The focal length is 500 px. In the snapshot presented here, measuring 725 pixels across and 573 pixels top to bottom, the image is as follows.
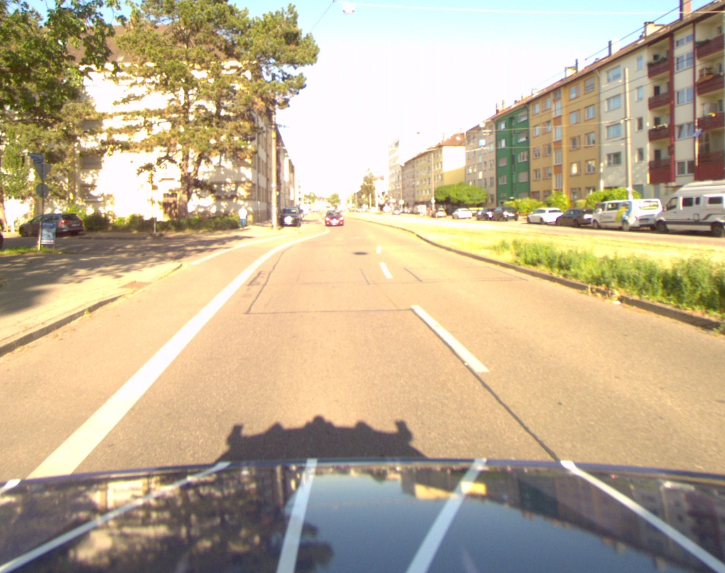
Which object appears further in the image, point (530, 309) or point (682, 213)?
point (682, 213)

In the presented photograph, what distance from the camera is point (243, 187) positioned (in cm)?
4458

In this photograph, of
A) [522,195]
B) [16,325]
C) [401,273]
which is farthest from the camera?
[522,195]

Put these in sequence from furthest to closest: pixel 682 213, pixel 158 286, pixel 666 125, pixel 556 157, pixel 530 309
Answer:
pixel 556 157, pixel 666 125, pixel 682 213, pixel 158 286, pixel 530 309

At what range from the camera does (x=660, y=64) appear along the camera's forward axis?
4231 cm

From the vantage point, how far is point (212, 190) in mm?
36470

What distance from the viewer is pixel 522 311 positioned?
26.2 feet

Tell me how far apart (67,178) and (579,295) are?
1871 inches

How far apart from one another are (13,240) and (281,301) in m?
24.3

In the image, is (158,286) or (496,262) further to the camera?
(496,262)

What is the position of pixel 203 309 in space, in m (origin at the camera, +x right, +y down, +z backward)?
(-2.73, 0.38, -8.32)

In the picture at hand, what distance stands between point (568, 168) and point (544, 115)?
30.7ft

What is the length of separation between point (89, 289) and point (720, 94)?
45757 mm

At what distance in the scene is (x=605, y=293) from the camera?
840 cm

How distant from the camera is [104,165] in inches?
1703

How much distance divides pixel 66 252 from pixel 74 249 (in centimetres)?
190

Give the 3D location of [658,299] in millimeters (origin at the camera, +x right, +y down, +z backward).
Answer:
(4078, 111, -7563)

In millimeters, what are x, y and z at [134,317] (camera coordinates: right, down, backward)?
(-3681, 485, -7756)

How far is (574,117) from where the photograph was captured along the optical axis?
5709cm

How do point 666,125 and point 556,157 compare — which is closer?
point 666,125

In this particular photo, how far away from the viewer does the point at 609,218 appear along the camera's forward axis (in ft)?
116

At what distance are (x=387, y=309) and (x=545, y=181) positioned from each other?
204ft

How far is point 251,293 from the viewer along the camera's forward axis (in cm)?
978
